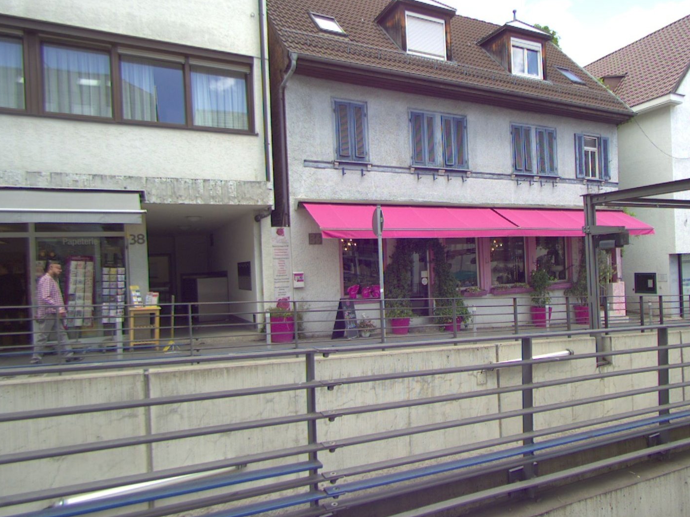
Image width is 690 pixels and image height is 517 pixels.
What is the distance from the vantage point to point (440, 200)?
1385cm

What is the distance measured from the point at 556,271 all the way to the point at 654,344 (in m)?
10.3

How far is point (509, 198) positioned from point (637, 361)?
903cm

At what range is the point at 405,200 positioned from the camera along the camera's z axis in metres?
13.3

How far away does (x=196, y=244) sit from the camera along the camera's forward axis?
19308mm

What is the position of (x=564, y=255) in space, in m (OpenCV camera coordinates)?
(7.60, -0.11, 16.12)

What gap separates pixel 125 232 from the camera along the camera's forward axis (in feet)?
35.1

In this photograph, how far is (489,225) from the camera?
12.9m

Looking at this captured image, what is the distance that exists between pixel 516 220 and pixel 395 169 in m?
3.77

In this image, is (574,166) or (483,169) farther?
(574,166)

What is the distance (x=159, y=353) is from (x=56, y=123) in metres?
4.89

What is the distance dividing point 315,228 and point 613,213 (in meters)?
10.8

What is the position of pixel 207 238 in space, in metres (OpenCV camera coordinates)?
(-5.04, -0.72, 18.57)

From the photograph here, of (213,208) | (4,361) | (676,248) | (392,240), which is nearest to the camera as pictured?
(4,361)

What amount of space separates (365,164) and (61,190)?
687cm

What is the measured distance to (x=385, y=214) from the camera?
485 inches

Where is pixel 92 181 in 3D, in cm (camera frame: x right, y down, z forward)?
(-471, -139, 965)

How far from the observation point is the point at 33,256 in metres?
10.0

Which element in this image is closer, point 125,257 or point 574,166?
point 125,257

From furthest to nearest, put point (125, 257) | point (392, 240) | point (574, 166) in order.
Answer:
point (574, 166) > point (392, 240) > point (125, 257)

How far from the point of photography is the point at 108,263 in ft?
33.9

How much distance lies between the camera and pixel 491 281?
14.8 meters

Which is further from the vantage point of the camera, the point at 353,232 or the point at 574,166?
the point at 574,166
